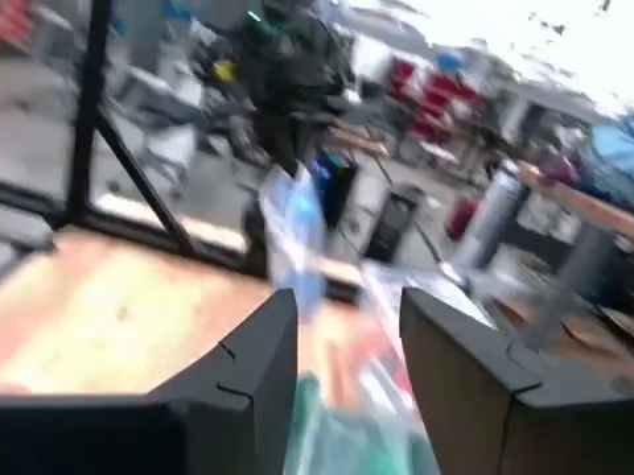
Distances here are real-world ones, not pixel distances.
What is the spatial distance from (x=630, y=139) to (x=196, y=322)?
174.4cm

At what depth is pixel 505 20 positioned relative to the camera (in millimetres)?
4298

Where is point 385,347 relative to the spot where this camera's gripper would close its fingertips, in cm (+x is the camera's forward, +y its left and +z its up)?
(61.9, -10.7, -16.8)

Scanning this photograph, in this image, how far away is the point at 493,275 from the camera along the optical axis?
2126 millimetres

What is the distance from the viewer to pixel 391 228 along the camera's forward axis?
285.0 centimetres

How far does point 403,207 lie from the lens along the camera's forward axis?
2746 millimetres

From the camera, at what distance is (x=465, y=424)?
72 mm

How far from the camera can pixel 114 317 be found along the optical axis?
62.6cm

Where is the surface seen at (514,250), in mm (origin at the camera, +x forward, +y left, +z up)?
(2188, -996, -63)

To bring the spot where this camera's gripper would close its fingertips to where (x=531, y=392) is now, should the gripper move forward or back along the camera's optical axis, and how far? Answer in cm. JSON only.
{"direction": "back", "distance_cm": 5.1}

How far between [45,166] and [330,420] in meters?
2.663

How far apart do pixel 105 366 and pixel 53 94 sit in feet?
12.315

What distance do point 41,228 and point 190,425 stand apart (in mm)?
879

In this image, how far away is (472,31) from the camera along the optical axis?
4400mm

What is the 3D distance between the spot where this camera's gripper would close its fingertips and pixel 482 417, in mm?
48

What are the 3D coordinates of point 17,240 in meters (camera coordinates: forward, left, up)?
(0.721, 0.519, -0.006)

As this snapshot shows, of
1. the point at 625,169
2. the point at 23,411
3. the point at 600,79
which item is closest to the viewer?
the point at 23,411

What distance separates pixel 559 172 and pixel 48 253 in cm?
183.8

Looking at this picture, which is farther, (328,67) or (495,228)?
(495,228)

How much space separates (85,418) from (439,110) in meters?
5.117

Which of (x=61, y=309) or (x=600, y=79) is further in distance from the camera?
(x=600, y=79)

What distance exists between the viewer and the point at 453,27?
174.08 inches

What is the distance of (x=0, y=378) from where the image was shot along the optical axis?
1.565 feet

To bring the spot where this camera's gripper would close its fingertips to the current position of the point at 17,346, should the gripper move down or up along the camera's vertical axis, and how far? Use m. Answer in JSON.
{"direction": "down", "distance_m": 0.119}

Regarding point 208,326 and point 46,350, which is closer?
point 46,350

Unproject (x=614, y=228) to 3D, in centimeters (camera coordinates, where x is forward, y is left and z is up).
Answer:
(148.3, -101.8, 3.0)

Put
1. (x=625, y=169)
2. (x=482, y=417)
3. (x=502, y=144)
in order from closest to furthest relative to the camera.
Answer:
1. (x=482, y=417)
2. (x=625, y=169)
3. (x=502, y=144)
